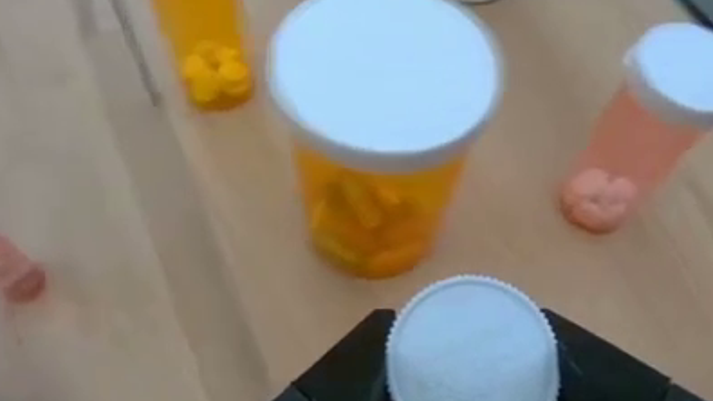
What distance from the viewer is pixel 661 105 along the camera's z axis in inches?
4.97

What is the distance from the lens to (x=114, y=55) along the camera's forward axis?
39.5cm

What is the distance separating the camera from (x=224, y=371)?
29.4cm

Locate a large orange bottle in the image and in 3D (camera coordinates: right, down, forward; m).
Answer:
[381,129], at (0.005, -0.013, 0.109)

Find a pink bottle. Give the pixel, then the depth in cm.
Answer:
(656, 121), 13.0 cm

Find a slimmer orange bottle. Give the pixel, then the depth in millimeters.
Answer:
(192,9), 160 millimeters

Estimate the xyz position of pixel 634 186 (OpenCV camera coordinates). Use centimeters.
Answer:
(7.7, -0.4, 15.8)

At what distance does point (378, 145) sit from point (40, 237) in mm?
283

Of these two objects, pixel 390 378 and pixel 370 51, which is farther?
pixel 370 51

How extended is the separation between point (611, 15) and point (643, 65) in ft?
0.341

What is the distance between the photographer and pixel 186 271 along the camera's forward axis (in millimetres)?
321

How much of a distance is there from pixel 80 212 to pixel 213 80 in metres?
0.193

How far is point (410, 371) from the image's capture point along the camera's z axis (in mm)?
85

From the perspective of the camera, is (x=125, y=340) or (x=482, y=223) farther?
(x=125, y=340)

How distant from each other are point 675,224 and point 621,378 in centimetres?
11.9

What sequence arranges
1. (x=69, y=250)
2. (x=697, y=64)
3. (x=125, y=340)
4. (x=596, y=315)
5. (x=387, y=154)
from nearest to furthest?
(x=387, y=154), (x=697, y=64), (x=596, y=315), (x=125, y=340), (x=69, y=250)

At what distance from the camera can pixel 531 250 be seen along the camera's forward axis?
17.0 cm

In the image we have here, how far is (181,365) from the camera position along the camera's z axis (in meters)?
0.295

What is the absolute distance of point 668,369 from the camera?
0.152 metres

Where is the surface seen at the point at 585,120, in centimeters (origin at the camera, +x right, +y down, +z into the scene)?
(7.7, -2.7, 19.4)

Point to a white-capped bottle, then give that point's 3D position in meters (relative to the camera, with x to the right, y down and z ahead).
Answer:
(468, 369), at (0.017, 0.025, 0.085)
